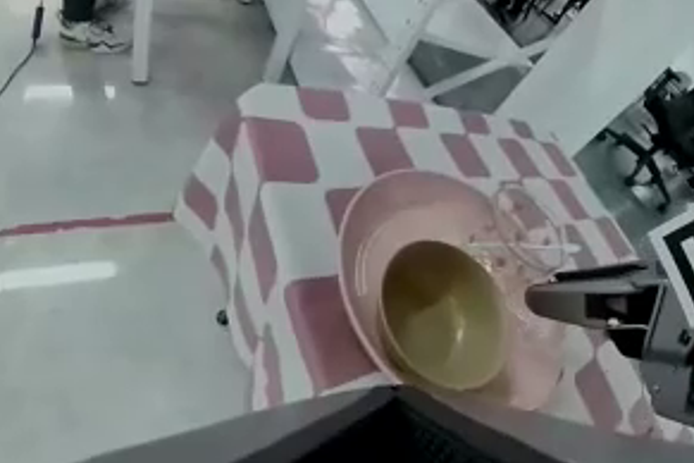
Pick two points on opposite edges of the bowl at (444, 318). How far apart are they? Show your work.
Physical span ≈ 10.0 cm
Opposite edges: (382, 317), (504, 317)
Apparent span = 504 - 382 = 122 px
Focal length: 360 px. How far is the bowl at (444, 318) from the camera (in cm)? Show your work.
Distance = focal length × physical span / apparent span = 360 × 10.0 / 122 = 29.5 cm
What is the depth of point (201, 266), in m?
0.87
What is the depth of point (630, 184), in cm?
197.7
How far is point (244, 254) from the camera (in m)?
0.34
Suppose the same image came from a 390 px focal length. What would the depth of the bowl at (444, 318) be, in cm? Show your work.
Distance = focal length × physical span / apparent span = 390 × 10.0 / 122 = 32.0 cm
